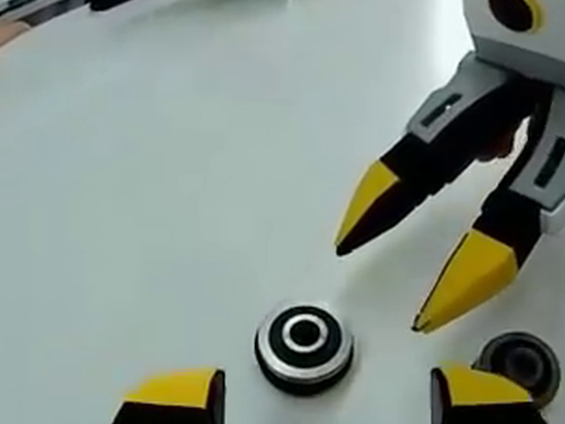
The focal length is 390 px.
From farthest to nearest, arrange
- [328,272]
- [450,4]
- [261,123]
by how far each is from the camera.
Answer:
[450,4] → [261,123] → [328,272]

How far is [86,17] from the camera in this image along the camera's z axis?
79.3 centimetres

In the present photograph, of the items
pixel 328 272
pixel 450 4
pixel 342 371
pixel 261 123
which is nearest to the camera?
pixel 342 371

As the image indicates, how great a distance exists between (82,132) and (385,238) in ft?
1.014

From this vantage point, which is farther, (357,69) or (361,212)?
(357,69)

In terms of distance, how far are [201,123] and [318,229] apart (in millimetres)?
168

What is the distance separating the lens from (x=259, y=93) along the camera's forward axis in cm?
37.9

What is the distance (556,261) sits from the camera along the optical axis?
0.199 meters

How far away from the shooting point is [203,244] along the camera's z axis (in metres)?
0.234

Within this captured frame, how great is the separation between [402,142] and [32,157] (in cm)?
34.5

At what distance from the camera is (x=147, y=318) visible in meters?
0.197

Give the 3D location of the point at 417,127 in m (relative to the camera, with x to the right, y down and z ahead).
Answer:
(0.068, -0.043, 0.188)

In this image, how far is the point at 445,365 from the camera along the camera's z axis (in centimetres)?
16.3

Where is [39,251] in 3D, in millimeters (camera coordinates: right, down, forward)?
(-172, 29, 239)

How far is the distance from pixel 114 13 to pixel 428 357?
35.80 inches

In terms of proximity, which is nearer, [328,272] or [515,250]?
[515,250]

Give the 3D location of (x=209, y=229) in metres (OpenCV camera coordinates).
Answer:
(-0.046, 0.011, 0.244)

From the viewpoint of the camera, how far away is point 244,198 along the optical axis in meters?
0.262

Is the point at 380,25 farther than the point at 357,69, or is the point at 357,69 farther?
the point at 380,25

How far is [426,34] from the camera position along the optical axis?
509mm

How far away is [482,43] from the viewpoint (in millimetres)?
159

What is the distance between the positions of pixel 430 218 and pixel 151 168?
210 millimetres

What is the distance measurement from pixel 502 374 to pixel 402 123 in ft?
0.772
